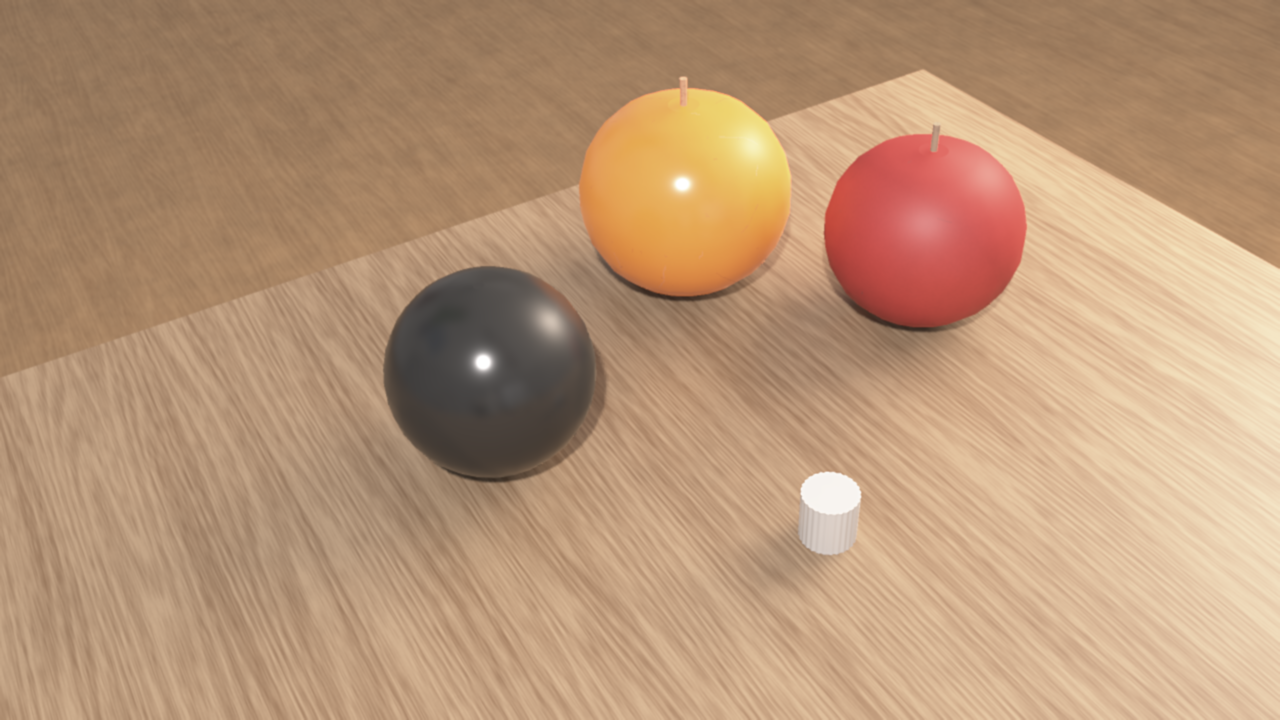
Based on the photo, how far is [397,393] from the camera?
377mm

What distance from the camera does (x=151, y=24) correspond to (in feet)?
7.68

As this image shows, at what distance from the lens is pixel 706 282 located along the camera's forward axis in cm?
45.4

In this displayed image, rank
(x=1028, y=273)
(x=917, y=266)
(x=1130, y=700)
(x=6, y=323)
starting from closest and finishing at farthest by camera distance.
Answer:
(x=1130, y=700)
(x=917, y=266)
(x=1028, y=273)
(x=6, y=323)

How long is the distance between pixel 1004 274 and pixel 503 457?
0.18 metres

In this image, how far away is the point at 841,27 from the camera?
222.9 cm

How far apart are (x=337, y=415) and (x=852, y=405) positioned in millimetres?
177

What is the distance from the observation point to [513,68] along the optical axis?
84.55 inches

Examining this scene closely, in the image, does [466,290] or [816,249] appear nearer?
[466,290]

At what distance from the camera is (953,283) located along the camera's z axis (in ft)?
1.39

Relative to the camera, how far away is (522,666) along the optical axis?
35.0 centimetres

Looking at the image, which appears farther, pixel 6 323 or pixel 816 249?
pixel 6 323

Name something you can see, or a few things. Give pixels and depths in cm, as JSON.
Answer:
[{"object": "cap", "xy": [829, 513], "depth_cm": 36.7}]

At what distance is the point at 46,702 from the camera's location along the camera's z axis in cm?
34.6

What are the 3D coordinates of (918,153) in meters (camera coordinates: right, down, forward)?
(0.095, -0.071, 0.431)

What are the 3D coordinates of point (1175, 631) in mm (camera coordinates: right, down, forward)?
(150, 76, 351)

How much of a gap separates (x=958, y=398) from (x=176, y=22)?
2.24 metres
